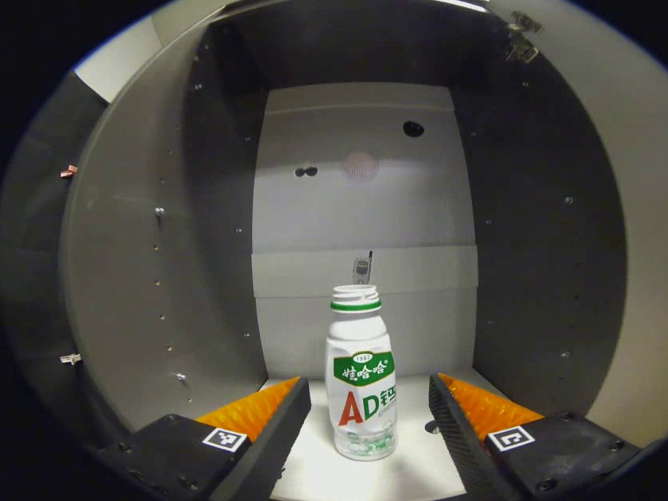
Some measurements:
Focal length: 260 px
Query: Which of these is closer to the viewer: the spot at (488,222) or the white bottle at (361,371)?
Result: The white bottle at (361,371).
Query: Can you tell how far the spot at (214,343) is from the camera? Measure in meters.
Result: Roughly 0.251 metres.
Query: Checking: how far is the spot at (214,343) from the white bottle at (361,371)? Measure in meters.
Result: Roughly 0.181 metres.
